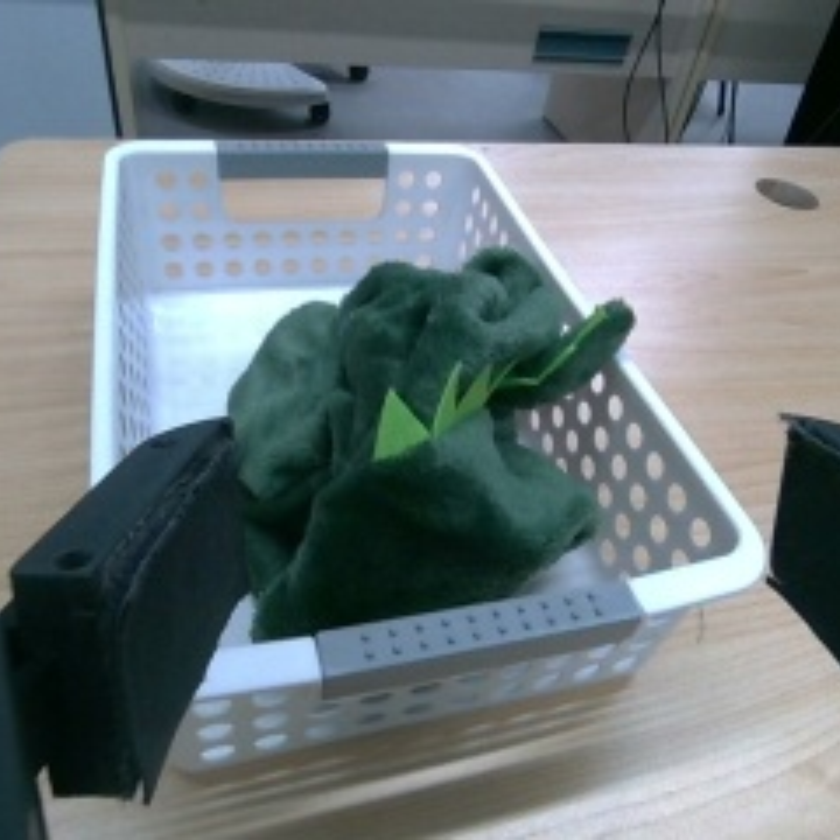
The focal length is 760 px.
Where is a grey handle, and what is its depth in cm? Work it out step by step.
Location: (407, 652)
Opposite edges: (322, 666), (642, 609)
Apparent size = √((642 − 322)² + (666 − 609)²) = 325 px
Physical size ≈ 7.9 cm
Distance from the camera = focal length × physical size ÷ apparent size = 760 × 7.9 ÷ 325 = 18.5 cm
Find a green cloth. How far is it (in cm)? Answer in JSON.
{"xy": [411, 533], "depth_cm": 18.7}
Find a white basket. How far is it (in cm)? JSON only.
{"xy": [204, 274], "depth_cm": 36.9}
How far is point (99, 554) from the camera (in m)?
0.07
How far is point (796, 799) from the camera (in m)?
0.23
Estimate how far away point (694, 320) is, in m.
0.43
